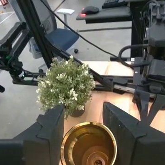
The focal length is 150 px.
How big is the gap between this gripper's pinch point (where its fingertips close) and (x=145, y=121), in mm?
254

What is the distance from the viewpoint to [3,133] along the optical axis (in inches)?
61.15

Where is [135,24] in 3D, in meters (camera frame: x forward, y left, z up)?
(0.904, -0.308, 0.345)

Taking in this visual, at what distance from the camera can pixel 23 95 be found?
191.2cm

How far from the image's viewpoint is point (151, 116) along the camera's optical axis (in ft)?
1.049

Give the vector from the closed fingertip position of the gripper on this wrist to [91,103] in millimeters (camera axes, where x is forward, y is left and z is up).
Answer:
(474, -32, -62)

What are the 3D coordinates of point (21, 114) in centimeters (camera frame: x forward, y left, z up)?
(169.1, 72.2, -38.2)

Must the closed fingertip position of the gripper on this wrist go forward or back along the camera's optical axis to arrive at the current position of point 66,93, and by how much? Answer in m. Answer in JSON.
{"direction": "forward", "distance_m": 0.298}

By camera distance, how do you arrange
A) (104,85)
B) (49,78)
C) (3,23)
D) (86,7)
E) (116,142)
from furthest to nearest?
1. (3,23)
2. (86,7)
3. (104,85)
4. (49,78)
5. (116,142)

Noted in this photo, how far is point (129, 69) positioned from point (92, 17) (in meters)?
0.498

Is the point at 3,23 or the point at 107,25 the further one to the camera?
the point at 3,23

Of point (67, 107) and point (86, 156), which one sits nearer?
point (86, 156)

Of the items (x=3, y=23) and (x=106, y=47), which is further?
(x=3, y=23)

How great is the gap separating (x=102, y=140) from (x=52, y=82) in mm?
333

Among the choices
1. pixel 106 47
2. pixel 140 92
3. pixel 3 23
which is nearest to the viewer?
pixel 140 92

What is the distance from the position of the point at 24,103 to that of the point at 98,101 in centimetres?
147.5

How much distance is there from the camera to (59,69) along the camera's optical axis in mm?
431

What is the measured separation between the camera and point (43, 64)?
2.212m

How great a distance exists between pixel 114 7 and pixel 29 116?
53.90 inches

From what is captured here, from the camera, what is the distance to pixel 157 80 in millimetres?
326

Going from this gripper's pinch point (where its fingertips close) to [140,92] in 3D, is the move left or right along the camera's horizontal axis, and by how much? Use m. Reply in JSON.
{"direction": "right", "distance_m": 0.126}

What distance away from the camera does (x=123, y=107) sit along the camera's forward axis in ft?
1.779

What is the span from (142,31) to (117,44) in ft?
4.587

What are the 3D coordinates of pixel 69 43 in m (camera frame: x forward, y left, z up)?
(1.792, 0.161, 0.473)

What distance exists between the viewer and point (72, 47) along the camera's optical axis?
7.906ft

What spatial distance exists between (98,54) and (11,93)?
4.473ft

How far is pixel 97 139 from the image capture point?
9.1cm
